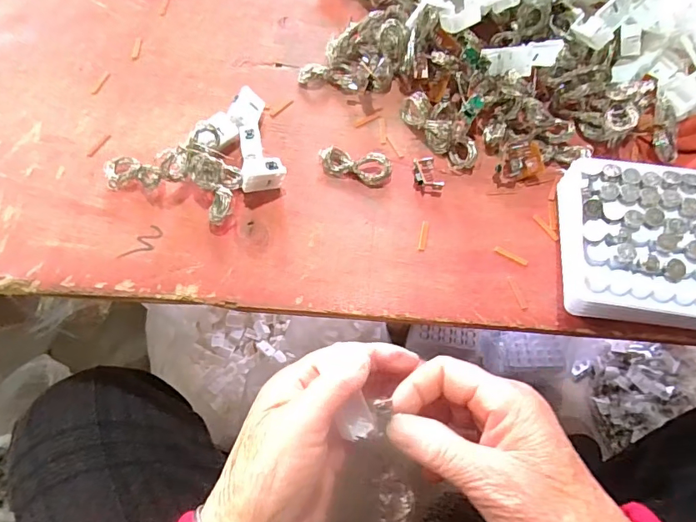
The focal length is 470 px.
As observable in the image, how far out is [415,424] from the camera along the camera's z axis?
0.24m

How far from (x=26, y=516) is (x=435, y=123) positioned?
390 millimetres

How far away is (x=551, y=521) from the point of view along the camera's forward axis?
202mm

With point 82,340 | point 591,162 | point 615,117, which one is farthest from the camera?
point 82,340

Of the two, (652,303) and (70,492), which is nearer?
(652,303)

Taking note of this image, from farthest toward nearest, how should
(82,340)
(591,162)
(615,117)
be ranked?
(82,340) > (615,117) > (591,162)

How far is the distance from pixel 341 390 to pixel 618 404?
0.64 meters

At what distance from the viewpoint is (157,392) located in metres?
0.40

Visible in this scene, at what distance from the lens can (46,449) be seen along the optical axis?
328 millimetres

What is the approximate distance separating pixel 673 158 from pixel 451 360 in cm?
22.8

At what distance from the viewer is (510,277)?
298 mm

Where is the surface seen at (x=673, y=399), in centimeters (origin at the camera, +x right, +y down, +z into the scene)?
(46.0, 19.5, 66.3)

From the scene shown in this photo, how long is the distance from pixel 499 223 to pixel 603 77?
0.14m

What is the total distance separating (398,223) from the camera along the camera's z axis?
0.31 m

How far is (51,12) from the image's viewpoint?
41.0 cm

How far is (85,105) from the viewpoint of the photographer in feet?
1.18

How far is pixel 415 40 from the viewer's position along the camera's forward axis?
34.2 cm

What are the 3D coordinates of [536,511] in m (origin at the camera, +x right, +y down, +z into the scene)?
(0.082, 0.109, 0.205)

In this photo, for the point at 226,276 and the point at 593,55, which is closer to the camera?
the point at 226,276

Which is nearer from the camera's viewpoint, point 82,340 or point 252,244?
point 252,244

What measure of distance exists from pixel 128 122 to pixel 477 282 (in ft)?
0.91

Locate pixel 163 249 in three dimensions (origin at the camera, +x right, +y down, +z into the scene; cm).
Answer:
(-12.1, -0.7, 30.8)
